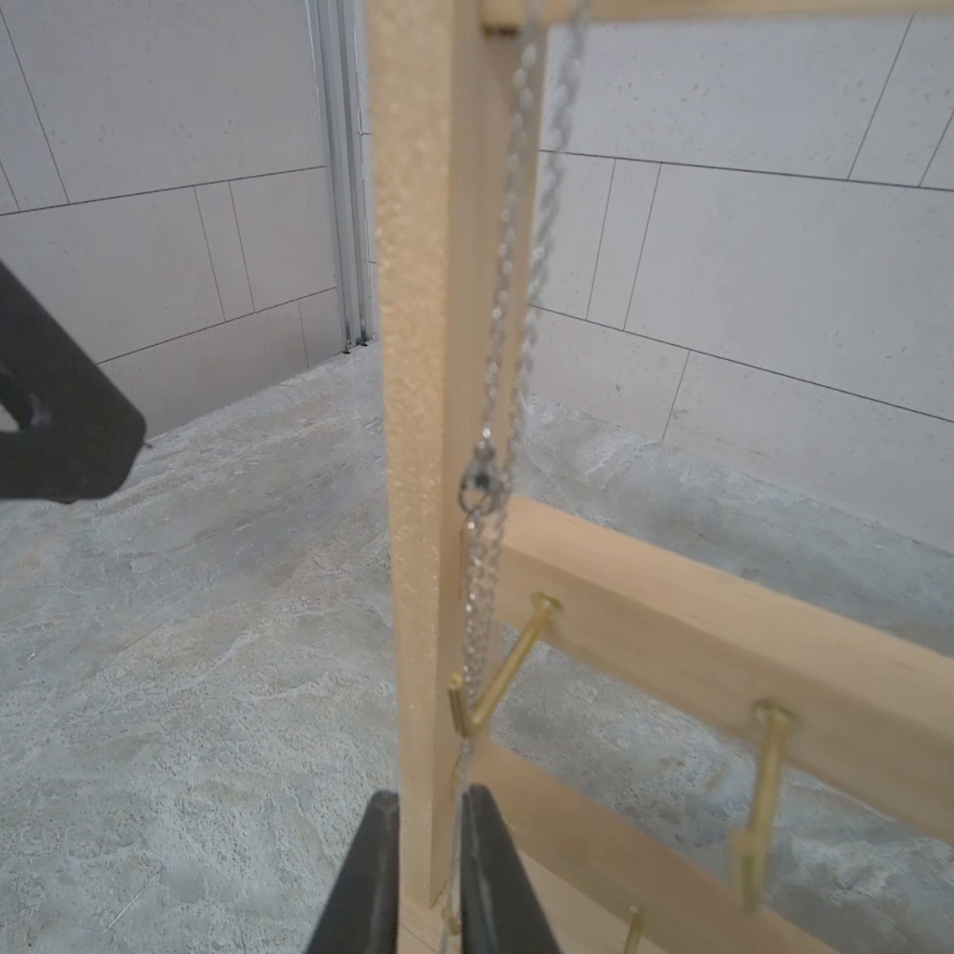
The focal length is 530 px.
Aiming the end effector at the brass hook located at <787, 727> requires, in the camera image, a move up.
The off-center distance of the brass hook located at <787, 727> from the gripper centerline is 57 millimetres right.
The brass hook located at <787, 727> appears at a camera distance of 85 millimetres.
